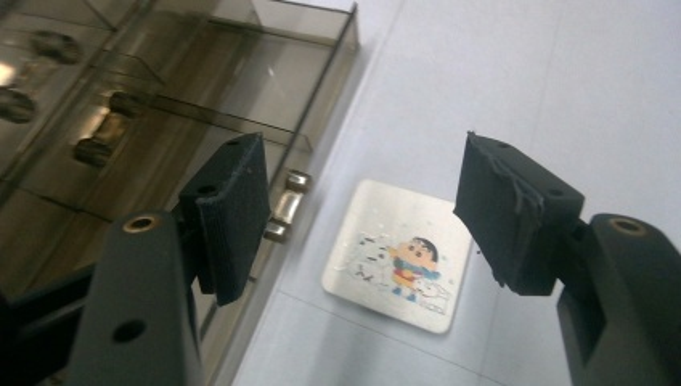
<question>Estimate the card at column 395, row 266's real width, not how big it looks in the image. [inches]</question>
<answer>2.3 in.</answer>
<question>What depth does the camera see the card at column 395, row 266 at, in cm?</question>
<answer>15.7 cm.</answer>
